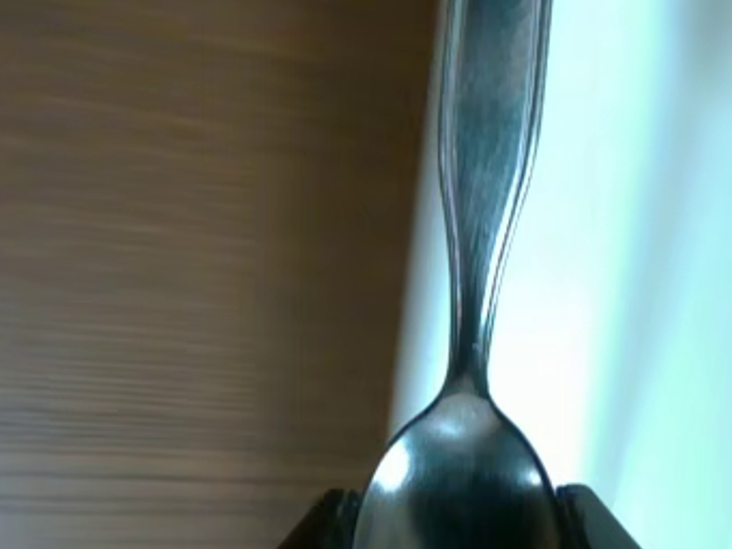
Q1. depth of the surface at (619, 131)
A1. 7.4 in

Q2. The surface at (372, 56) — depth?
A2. 7.2 in

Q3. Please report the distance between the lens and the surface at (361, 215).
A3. 7.6 in

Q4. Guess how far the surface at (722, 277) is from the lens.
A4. 7.8 in

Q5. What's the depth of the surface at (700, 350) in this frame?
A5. 8.0 in

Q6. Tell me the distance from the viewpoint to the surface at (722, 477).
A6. 8.3 in

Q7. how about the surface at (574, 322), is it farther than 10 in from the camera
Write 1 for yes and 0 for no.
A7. 0

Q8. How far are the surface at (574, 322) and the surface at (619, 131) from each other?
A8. 2.2 in

